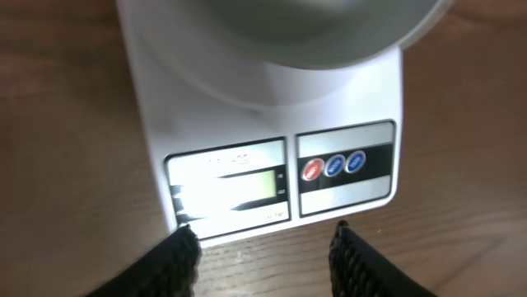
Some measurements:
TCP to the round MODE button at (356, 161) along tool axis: 7.8 cm.
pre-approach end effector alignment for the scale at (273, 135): Right by 0.5 cm, up by 1.2 cm.
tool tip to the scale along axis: 6.8 cm.
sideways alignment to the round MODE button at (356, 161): Right by 5.8 cm.
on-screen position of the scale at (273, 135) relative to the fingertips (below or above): Above.
